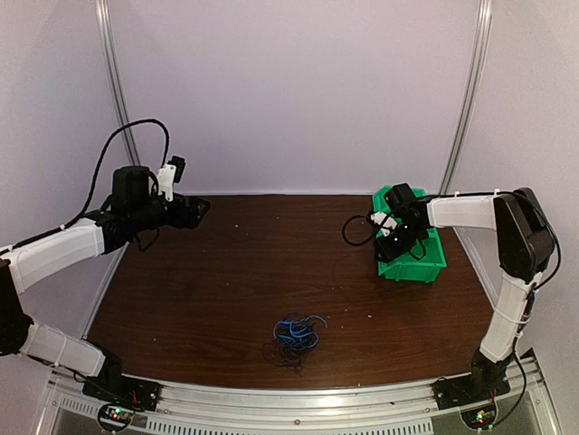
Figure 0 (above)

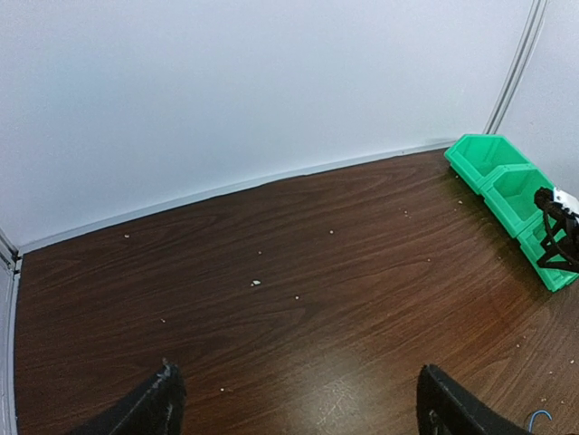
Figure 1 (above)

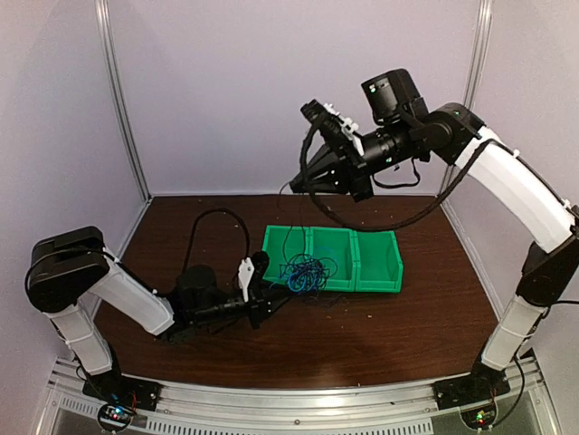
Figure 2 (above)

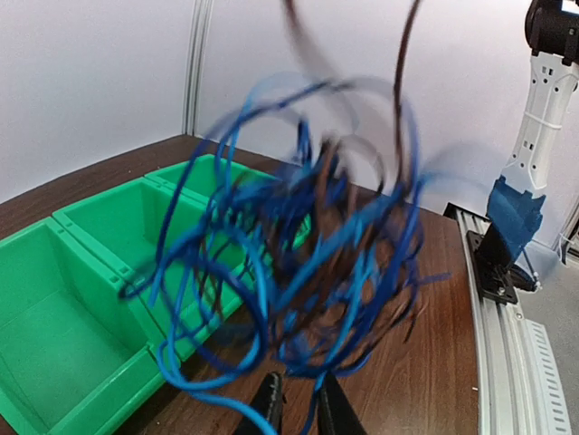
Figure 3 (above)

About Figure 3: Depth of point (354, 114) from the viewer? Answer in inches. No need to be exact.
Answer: It's roughly 25 inches from the lens.
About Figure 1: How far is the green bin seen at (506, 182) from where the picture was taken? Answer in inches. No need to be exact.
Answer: The depth is 20 inches.
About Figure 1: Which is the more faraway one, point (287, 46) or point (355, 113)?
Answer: Looks like point (355, 113).
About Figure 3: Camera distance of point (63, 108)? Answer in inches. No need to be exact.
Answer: 17 inches, roughly.
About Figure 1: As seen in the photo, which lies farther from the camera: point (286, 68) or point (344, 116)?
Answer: Point (344, 116) is farther.
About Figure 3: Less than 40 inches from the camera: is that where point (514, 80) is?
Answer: Yes
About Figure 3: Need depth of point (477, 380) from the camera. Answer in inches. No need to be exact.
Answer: About 10 inches from the camera.
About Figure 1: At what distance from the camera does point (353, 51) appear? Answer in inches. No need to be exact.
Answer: The depth is 17 inches.
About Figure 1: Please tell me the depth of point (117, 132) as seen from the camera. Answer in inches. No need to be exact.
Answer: Roughly 14 inches from the viewpoint.
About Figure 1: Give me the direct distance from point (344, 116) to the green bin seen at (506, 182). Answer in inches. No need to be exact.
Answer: It's about 14 inches.
